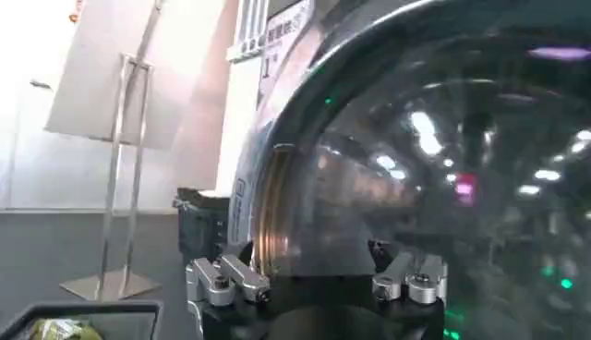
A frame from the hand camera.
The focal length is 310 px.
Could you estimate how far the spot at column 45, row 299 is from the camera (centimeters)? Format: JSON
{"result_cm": 123.0}
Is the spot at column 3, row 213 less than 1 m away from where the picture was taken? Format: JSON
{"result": false}
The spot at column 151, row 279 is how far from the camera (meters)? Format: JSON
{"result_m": 1.573}
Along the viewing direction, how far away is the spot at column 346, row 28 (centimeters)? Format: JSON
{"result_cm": 31.7}
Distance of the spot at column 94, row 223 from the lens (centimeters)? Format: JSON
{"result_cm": 267.5}
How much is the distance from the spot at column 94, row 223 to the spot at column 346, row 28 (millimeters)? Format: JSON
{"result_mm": 3053}
